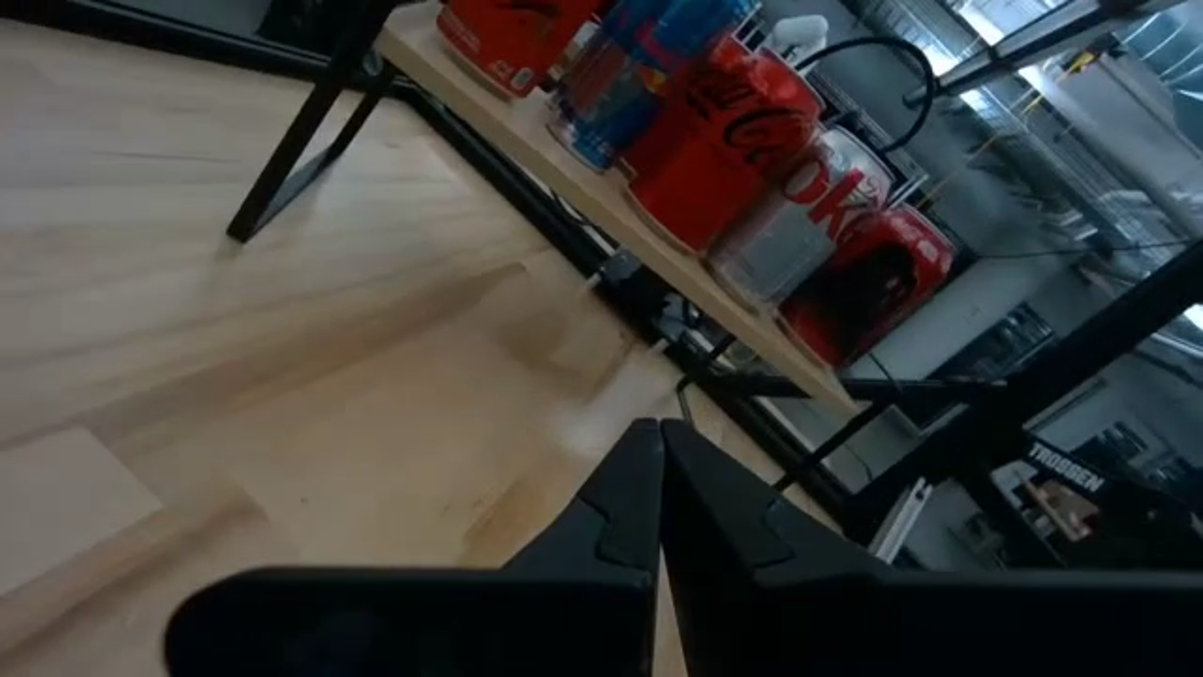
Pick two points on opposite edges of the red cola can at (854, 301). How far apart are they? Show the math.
Physical size: about 12.1 cm
Edges: (810, 349), (929, 221)
Apparent size = sqrt((929 - 810)^2 + (349 - 221)^2) = 175 px
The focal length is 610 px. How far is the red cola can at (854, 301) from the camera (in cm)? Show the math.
Distance = focal length * physical size / apparent size = 610 * 12.1 / 175 = 42.2 cm
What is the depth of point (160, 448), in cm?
22.9
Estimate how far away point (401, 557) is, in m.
0.27
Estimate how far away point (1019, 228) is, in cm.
301.1
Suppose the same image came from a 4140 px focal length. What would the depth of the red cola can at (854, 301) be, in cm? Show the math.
Distance = focal length * physical size / apparent size = 4140 * 12.1 / 175 = 286.3 cm
